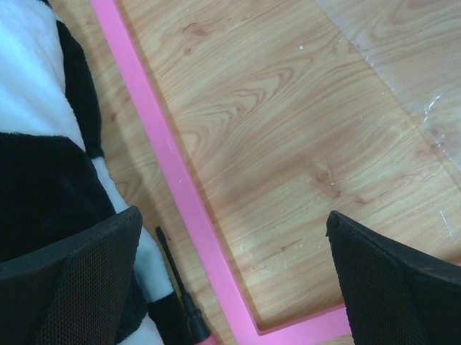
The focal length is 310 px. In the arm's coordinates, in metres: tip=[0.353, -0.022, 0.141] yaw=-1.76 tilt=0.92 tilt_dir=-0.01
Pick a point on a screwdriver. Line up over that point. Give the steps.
Screwdriver: at (193, 318)
Where the gripper would land: (268, 201)
Error right in the picture ≈ -0.064 m
Error up in the picture ≈ -0.106 m
Picture right, in the arm's axes = (cos(yaw), sin(yaw)) = (cos(-1.76), sin(-1.76)) = (-0.188, -0.982)
Picture up, in the arm's axes = (-sin(yaw), cos(yaw)) = (0.982, -0.188)
Move = error right × picture right + error up × picture up = -0.064 × (-0.188, -0.982) + (-0.106) × (0.982, -0.188) = (-0.092, 0.083) m
Goal = tip + move = (0.353, -0.022) + (-0.092, 0.083) = (0.261, 0.061) m
Length of the move = √((-0.092)² + 0.083²) = 0.124 m
Lined up before the move (within 0.02 m)? 0.124 ≥ 0.02, so no
